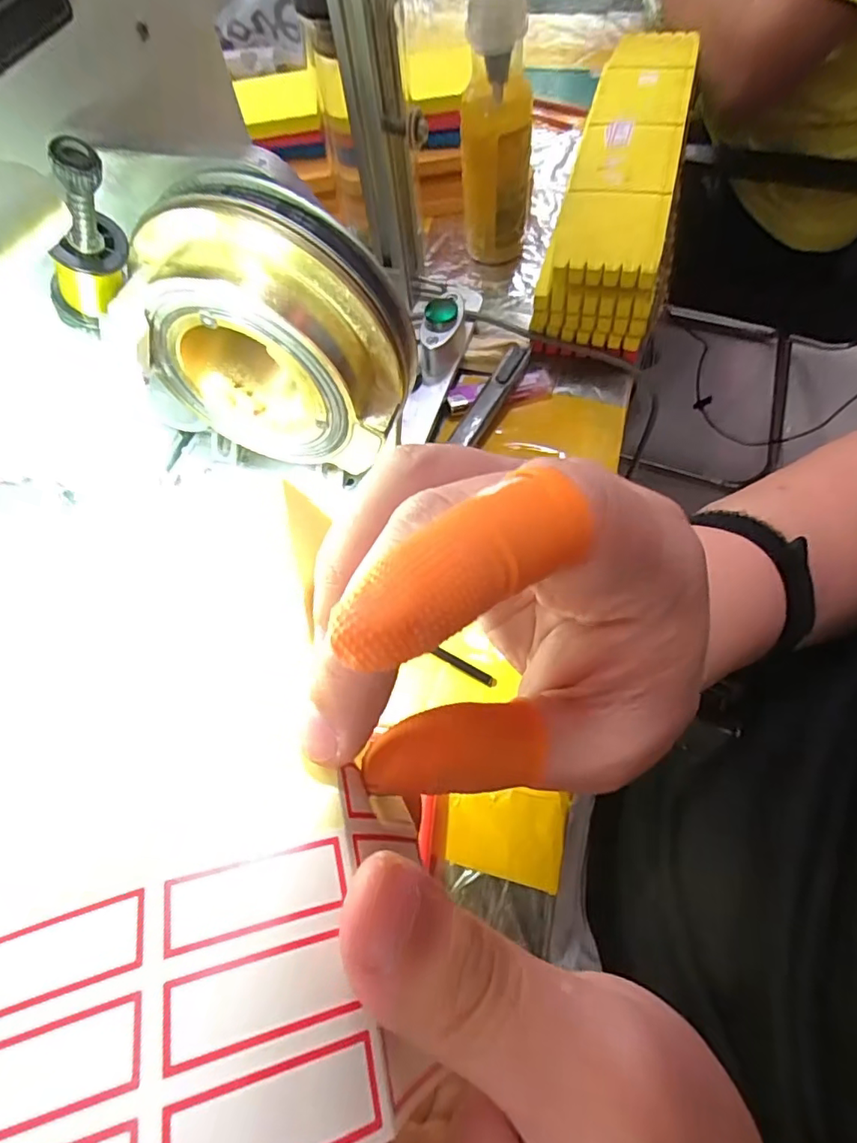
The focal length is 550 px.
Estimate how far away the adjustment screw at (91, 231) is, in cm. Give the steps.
Endpoints: (85, 142), (88, 330)
True size ≈ 6.9 cm
Size in the image = √((88 - 85)² + (330 - 142)²) = 188 px
Distance from the camera = focal length · true size / size in the image = 550 · 6.9 / 188 = 20.2 cm
